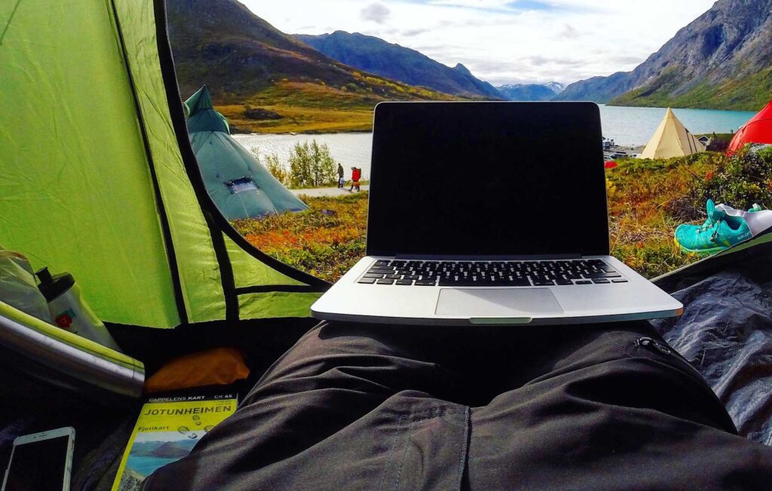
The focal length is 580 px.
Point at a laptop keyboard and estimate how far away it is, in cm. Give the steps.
Pixel: (492, 273)
Edge pixels: (360, 278), (627, 280)
Size in pixels = sqrt((627 - 360)**2 + (280 - 278)**2) = 267 px
Actual size ~ 27.0 cm
Distance from the camera = focal length * actual size / size in pixels = 580 * 27.0 / 267 = 58.7 cm
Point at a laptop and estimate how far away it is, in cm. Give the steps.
Pixel: (490, 222)
Edge pixels: (370, 210), (681, 305)
Size in pixels = sqrt((681 - 370)**2 + (305 - 210)**2) = 325 px
Actual size ~ 35.3 cm
Distance from the camera = focal length * actual size / size in pixels = 580 * 35.3 / 325 = 63.0 cm
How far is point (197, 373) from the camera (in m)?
0.75
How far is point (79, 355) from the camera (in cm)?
60.1
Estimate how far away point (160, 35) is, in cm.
66.5
